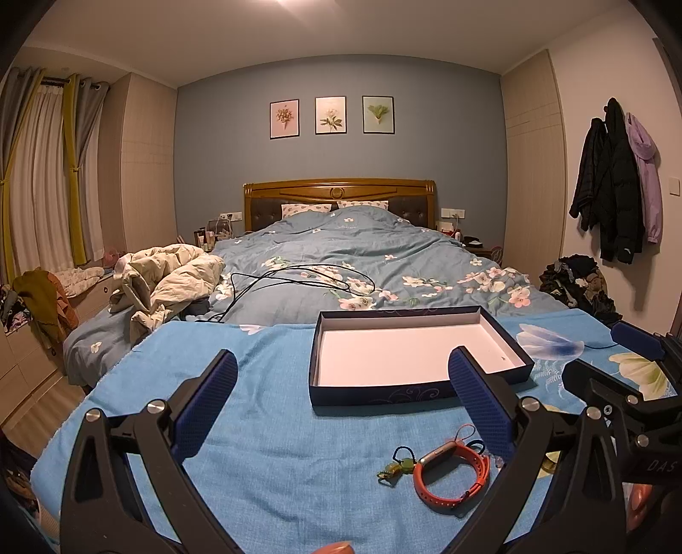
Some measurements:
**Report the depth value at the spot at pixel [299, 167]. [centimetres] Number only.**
233.1

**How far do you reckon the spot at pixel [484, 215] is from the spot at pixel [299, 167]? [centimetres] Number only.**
192.5

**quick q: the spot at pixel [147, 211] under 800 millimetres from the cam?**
no

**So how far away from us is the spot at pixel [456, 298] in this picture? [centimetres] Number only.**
81.6

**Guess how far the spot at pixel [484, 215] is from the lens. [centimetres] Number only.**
237.4

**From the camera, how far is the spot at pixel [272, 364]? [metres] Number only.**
0.351

